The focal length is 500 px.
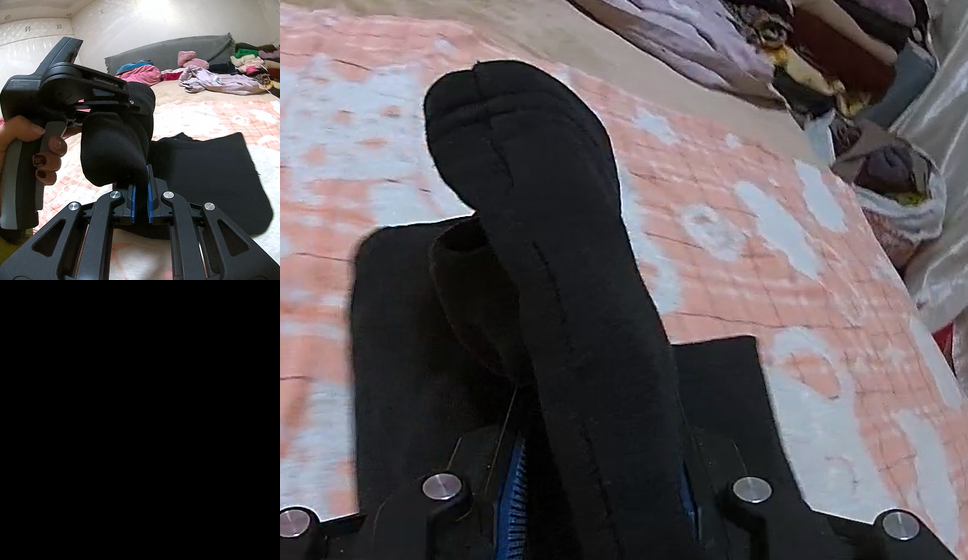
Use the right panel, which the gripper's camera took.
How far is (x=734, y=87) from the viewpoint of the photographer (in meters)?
0.761

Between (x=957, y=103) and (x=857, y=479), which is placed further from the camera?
(x=957, y=103)

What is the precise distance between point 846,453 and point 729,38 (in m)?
0.669

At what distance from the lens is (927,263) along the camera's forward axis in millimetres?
1442

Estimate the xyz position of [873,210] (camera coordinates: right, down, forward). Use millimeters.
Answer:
(774, -208, 1408)

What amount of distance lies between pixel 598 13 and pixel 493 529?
759mm

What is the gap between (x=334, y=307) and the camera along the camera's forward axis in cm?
22.5

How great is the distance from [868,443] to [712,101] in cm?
51.8

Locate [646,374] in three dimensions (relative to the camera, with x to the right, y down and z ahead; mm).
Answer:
(4, 17, 89)

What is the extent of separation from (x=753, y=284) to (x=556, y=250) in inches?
14.24

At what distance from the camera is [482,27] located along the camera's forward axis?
499 mm

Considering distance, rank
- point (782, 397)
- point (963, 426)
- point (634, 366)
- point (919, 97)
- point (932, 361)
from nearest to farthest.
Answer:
point (634, 366)
point (782, 397)
point (963, 426)
point (932, 361)
point (919, 97)

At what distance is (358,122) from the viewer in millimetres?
316

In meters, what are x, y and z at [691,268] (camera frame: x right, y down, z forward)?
(0.054, -0.009, 0.402)

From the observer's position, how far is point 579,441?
8.1 centimetres

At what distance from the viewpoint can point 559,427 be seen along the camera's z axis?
0.083 m

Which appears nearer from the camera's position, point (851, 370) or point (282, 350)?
point (282, 350)

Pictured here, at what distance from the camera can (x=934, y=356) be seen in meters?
0.559

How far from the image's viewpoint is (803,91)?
1.561 metres

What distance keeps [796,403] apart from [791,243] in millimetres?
216

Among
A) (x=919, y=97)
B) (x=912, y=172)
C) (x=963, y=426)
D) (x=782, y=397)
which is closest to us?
(x=782, y=397)

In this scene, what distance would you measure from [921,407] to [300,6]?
0.772m

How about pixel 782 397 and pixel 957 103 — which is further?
pixel 957 103
